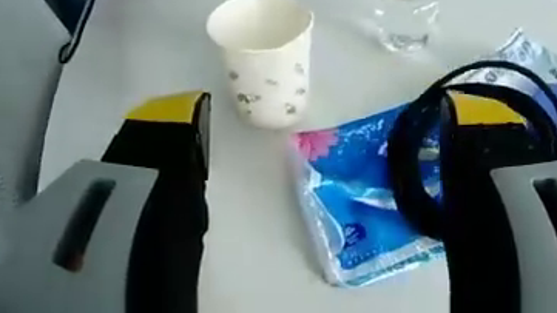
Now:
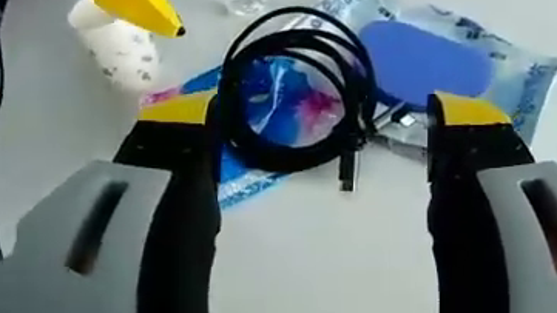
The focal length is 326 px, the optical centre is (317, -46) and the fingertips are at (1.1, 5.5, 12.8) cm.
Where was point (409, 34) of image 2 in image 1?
out of view
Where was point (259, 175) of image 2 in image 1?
[428, 243]
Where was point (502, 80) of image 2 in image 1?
out of view
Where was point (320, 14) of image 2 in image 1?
[525, 73]
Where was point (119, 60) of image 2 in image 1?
[266, 89]
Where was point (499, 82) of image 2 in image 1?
out of view
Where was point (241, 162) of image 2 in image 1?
[413, 229]
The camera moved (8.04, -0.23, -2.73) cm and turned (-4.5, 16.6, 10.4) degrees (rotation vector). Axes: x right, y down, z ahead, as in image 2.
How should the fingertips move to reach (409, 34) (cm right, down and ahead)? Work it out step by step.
Match in image 1: out of view, so can't triangulate
Depth by eye ≈ 24.6 cm
Right of the camera ≈ 7.3 cm
Down from the camera ≈ 6.4 cm
From the fingertips = (right, down, depth) - fingertips = (7.3, 6.4, 24.6) - (1.1, 5.5, 12.8) = (6.2, 0.9, 11.8) cm
Is that point where the fingertips would close? no
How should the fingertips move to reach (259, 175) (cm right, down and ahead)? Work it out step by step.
Match in image 1: (428, 243)
Lens distortion: too large to triangulate
Depth by eye ≈ 15.4 cm
Right of the camera ≈ -3.3 cm
Down from the camera ≈ 12.7 cm
From the fingertips = (right, down, depth) - fingertips = (-3.3, 12.7, 15.4) - (1.1, 5.5, 12.8) = (-4.4, 7.2, 2.6) cm
Is that point where the fingertips would close? no
